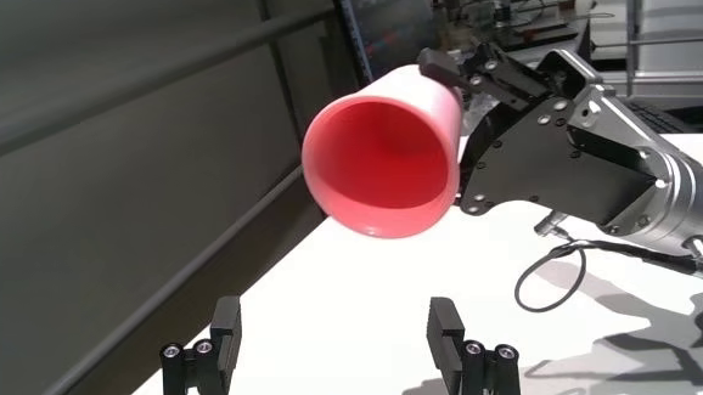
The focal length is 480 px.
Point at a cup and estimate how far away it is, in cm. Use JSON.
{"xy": [380, 148], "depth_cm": 25.9}
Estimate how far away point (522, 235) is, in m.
0.512
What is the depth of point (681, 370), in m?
0.321
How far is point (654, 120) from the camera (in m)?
1.098
